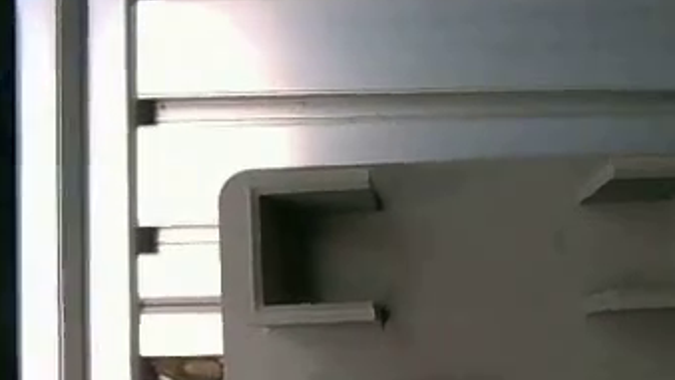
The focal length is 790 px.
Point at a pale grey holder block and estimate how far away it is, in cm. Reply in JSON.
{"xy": [670, 207], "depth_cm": 23.3}
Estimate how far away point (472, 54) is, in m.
0.244
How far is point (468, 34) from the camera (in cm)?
24.4
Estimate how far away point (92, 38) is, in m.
0.243
